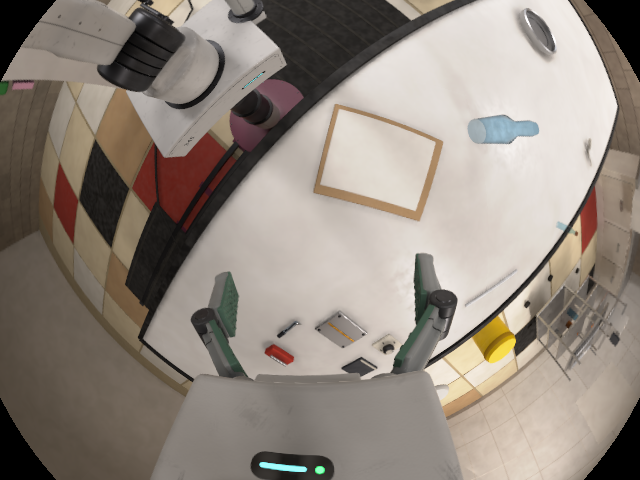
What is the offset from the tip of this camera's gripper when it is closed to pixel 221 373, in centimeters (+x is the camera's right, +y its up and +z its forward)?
(-4.5, -3.1, -8.0)

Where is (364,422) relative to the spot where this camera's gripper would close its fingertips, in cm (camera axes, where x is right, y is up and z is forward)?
(0.9, -1.6, -11.8)

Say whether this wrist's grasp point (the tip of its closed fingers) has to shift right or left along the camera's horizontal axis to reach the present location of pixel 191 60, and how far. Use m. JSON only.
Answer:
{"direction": "left", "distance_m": 0.238}

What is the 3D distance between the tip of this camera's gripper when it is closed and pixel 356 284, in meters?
0.626

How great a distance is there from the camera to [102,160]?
133.3 centimetres

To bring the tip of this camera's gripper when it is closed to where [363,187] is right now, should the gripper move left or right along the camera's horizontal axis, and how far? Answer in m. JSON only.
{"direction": "right", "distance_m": 0.128}

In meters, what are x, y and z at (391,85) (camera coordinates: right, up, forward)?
(0.216, 0.466, 0.506)

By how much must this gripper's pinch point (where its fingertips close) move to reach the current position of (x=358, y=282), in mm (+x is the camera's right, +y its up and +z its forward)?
(136, -124, 594)

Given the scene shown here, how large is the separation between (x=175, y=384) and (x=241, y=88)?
4648mm

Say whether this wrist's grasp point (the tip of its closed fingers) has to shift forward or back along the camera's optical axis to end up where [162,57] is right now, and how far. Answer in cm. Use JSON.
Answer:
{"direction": "forward", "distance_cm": 3.7}

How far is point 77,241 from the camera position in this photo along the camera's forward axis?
1.713m

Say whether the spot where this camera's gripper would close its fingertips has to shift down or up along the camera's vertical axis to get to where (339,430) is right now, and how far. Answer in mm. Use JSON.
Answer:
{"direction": "down", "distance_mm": 18}

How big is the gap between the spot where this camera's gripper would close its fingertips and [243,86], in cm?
49.0

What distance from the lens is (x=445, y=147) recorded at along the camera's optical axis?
0.566 meters

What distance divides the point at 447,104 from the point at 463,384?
4.037 metres

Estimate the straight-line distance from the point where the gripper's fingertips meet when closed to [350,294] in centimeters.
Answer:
64.8

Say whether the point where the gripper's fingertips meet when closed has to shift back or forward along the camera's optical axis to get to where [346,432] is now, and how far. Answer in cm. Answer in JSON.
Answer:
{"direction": "back", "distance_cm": 12.0}

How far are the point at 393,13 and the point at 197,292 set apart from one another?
220.8 centimetres

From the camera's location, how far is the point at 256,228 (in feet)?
2.252

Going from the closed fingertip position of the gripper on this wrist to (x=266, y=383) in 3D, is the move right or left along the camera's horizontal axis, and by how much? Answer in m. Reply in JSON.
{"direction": "left", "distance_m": 0.017}
